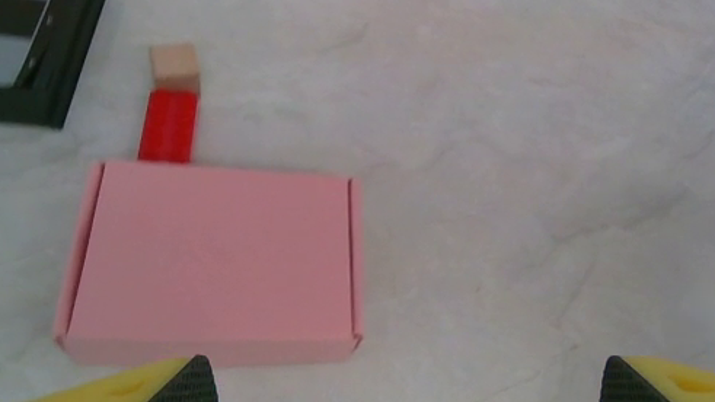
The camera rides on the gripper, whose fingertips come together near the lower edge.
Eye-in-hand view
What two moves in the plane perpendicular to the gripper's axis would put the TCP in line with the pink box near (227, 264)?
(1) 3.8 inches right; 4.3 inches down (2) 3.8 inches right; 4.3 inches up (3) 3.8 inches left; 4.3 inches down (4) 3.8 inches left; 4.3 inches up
3
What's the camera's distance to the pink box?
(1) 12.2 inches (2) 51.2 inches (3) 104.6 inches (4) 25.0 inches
1
